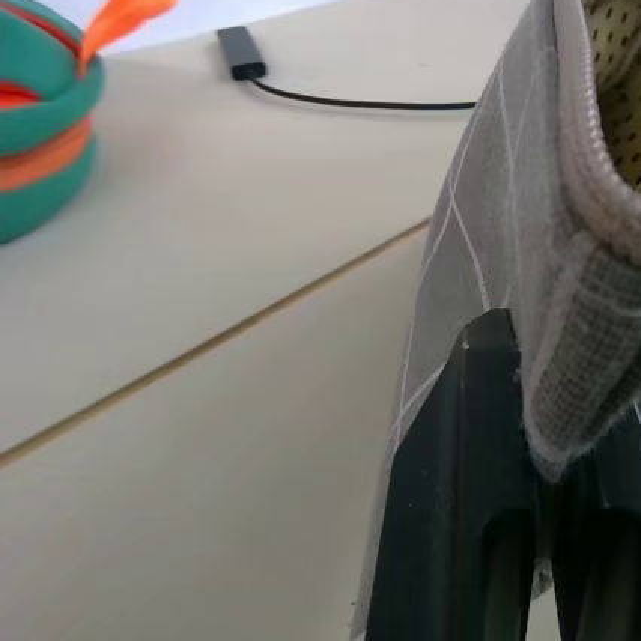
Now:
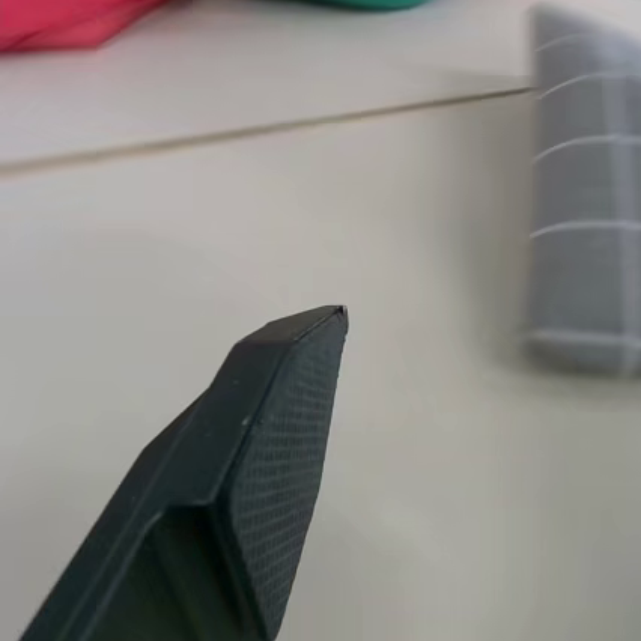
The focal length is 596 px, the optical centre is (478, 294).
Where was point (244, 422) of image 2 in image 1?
on the gripper
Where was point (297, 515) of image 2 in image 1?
on the gripper
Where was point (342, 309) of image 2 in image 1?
out of view
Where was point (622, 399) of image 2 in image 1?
out of view
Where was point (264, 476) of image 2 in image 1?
on the gripper
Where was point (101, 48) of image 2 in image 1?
out of view
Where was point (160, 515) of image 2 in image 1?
on the gripper
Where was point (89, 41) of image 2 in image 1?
out of view
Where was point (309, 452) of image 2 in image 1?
on the gripper
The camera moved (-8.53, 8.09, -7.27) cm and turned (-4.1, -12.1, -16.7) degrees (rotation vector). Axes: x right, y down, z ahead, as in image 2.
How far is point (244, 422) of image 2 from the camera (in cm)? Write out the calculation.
Same point in image 1: it moves with the camera, so can't triangulate
Depth: about 6.4 cm
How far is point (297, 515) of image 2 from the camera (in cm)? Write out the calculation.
Same point in image 1: it moves with the camera, so can't triangulate
Depth: about 7.6 cm
